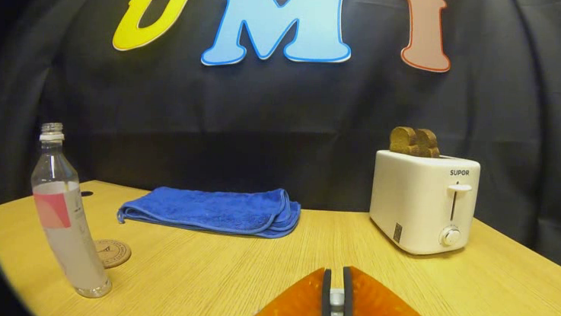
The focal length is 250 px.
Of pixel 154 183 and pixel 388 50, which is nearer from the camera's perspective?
pixel 388 50

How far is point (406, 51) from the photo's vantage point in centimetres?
46.6

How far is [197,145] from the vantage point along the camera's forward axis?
55.1cm

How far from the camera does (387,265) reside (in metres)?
0.267

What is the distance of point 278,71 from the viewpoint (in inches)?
19.82

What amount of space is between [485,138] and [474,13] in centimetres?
44.8

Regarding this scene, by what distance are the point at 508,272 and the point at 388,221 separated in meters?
0.221

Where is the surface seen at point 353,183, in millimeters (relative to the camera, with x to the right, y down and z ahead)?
(160, 65, 511)

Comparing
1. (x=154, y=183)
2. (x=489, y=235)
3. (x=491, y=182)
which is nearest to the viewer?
(x=489, y=235)

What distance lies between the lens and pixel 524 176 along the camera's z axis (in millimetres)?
348

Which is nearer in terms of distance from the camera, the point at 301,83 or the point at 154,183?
the point at 301,83

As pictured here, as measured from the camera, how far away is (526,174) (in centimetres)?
34.4

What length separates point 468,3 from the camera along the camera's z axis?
1.343 ft

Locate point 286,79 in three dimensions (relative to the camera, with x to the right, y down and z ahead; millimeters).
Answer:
(7, -193, 503)

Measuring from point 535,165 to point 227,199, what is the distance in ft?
2.377

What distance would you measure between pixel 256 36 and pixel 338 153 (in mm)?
365

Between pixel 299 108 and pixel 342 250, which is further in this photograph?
pixel 299 108

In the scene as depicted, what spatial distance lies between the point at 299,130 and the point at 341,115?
97 mm

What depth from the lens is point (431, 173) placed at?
26.6 centimetres

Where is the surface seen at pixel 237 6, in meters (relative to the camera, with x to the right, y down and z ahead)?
(-0.136, -0.437, 0.502)

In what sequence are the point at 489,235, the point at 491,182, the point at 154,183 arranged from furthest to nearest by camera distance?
the point at 154,183, the point at 491,182, the point at 489,235

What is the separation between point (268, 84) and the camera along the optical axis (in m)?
0.509

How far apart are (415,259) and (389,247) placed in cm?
5.4
